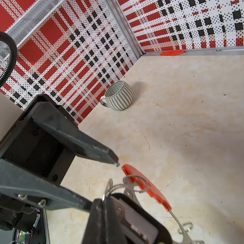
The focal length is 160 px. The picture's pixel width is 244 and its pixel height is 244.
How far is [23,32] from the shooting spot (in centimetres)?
53.5

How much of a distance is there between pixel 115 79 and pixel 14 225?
0.708m

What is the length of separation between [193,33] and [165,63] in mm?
125

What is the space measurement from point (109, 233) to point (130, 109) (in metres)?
0.522

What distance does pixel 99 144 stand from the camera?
0.372 feet

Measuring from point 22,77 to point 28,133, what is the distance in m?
0.611

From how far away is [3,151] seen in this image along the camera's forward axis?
0.115 meters

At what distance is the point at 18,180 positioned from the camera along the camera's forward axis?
0.335ft

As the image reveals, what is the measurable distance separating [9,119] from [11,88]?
59.7 centimetres

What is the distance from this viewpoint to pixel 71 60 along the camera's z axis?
69.0 cm

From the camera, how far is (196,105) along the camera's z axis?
435mm

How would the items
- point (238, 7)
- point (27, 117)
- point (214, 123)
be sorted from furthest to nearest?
point (238, 7)
point (214, 123)
point (27, 117)

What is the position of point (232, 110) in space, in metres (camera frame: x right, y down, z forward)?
(0.237, -0.024, 0.376)

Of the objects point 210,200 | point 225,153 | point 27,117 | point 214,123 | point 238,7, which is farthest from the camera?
point 238,7

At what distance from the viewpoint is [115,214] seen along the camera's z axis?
78mm

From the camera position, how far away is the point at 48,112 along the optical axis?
131 millimetres

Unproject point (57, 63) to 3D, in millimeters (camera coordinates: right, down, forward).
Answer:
(-289, -245, 664)

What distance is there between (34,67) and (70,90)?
17.6 cm

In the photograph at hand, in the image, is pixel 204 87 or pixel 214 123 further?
pixel 204 87

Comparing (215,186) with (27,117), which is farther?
(215,186)

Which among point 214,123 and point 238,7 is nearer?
point 214,123

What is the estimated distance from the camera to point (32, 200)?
0.125 m

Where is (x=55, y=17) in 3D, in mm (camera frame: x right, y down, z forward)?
(-274, -401, 610)
